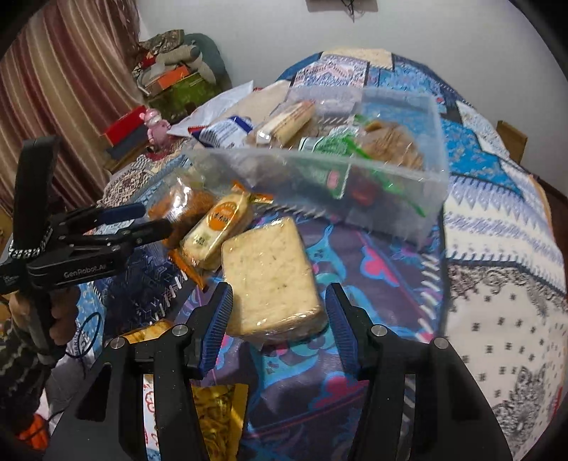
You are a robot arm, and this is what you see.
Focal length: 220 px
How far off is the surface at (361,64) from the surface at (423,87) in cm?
Estimated: 16.3 cm.
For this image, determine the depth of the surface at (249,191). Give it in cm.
About 22.4 cm.
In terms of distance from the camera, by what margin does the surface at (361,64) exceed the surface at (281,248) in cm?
Just about 25.3 cm.
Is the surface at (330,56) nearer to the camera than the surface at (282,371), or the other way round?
The surface at (282,371), I think.
